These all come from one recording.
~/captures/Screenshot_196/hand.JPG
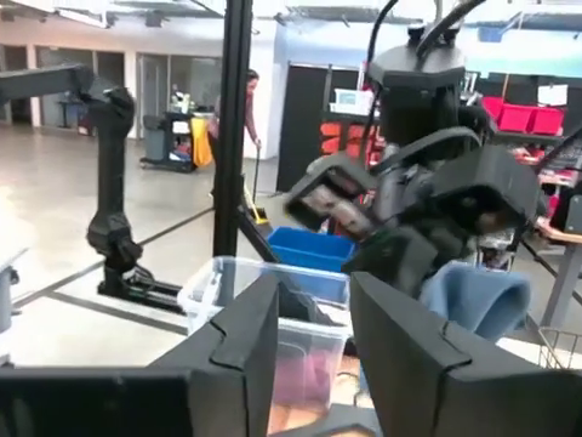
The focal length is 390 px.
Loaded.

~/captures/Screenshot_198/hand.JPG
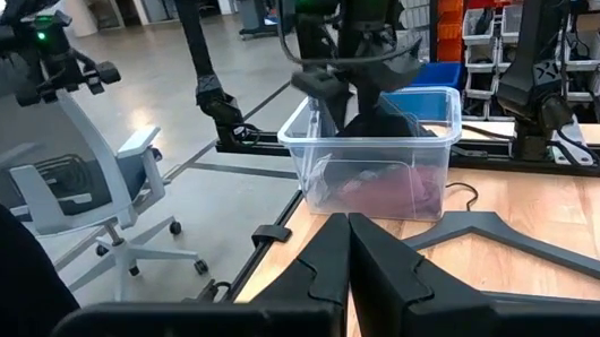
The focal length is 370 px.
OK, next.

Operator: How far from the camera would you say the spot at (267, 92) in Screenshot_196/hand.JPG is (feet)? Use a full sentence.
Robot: From the lens, the spot at (267, 92) in Screenshot_196/hand.JPG is about 18.0 ft away.
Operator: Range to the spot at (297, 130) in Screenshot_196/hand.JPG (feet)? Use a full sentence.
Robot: Relative to the camera, the spot at (297, 130) in Screenshot_196/hand.JPG sits at a depth of 16.3 ft.
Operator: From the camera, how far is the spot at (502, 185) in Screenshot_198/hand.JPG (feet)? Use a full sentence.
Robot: The spot at (502, 185) in Screenshot_198/hand.JPG appears at a camera distance of 2.0 ft.
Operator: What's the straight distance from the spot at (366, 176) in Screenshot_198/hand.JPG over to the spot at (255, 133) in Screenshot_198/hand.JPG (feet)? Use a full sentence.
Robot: Measured point to point, the spot at (366, 176) in Screenshot_198/hand.JPG and the spot at (255, 133) in Screenshot_198/hand.JPG are 1.4 ft apart.
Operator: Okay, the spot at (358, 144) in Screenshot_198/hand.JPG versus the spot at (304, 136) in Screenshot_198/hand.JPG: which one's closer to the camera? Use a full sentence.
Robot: Between the spot at (358, 144) in Screenshot_198/hand.JPG and the spot at (304, 136) in Screenshot_198/hand.JPG, the one closer to the camera is the spot at (358, 144) in Screenshot_198/hand.JPG.
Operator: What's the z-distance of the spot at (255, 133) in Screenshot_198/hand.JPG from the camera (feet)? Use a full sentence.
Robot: The spot at (255, 133) in Screenshot_198/hand.JPG appears at a camera distance of 2.9 ft.
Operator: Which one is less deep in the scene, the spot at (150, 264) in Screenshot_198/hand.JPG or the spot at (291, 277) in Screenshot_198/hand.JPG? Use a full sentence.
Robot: Measured from the camera, the closer of the spot at (150, 264) in Screenshot_198/hand.JPG and the spot at (291, 277) in Screenshot_198/hand.JPG is the spot at (291, 277) in Screenshot_198/hand.JPG.
